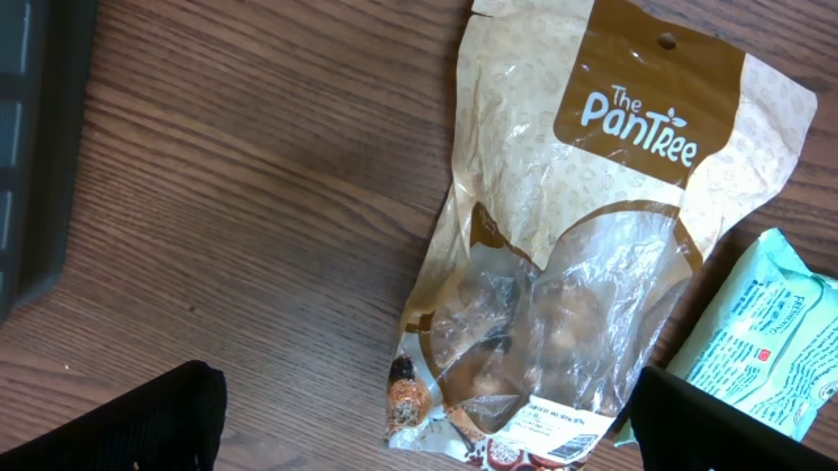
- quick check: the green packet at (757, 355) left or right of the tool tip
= right
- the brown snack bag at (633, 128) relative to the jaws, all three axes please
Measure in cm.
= 8.1 to the right; 3.9 up; 9.0 forward
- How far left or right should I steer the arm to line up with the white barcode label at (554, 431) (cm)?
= 6.0 to the right
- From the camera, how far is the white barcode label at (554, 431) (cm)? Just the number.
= 18.7
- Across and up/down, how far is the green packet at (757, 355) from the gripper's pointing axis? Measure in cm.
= 15.2 to the right; 5.9 down
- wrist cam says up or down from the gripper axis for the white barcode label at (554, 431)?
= down
